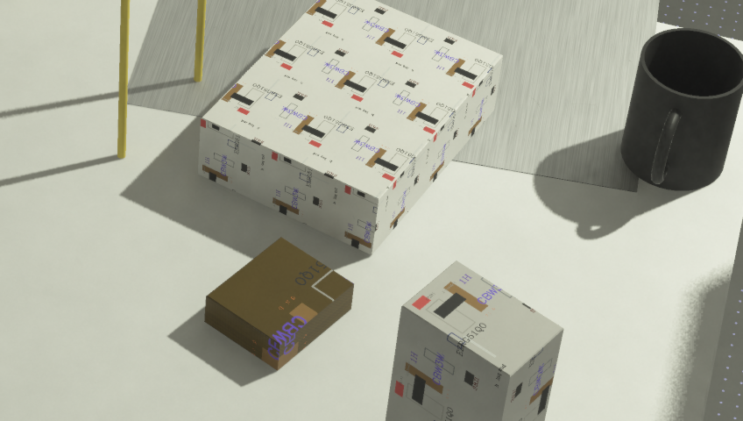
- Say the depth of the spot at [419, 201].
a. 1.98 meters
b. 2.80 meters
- a
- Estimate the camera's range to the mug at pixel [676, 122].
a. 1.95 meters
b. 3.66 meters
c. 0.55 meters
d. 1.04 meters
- a
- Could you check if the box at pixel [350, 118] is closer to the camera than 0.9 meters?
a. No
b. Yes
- a
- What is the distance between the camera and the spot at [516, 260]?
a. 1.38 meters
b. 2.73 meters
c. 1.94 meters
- c
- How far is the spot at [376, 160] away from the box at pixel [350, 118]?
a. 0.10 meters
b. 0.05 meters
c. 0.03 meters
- b
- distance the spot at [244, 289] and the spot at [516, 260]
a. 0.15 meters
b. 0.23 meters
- b
